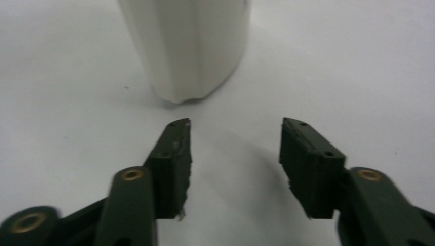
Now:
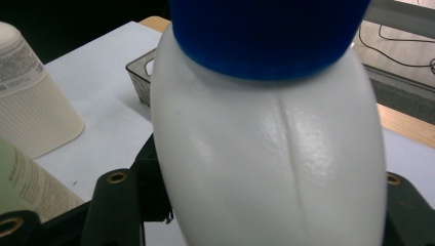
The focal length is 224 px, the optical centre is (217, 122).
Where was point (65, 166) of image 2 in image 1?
out of view
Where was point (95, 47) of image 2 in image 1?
out of view
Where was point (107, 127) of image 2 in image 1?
out of view
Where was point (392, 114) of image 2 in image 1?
out of view
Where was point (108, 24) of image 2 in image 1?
out of view
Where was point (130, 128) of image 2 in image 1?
out of view
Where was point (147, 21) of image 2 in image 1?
out of view
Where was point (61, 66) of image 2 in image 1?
out of view
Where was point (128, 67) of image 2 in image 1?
out of view
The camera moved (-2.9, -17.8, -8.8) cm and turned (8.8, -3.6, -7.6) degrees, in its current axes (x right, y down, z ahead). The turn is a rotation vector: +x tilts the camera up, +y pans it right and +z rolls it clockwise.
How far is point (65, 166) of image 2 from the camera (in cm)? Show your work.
Match in image 1: out of view, so can't triangulate
Depth ≈ 32.9 cm
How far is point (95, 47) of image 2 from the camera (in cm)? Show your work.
Match in image 1: out of view, so can't triangulate
Depth ≈ 52.7 cm
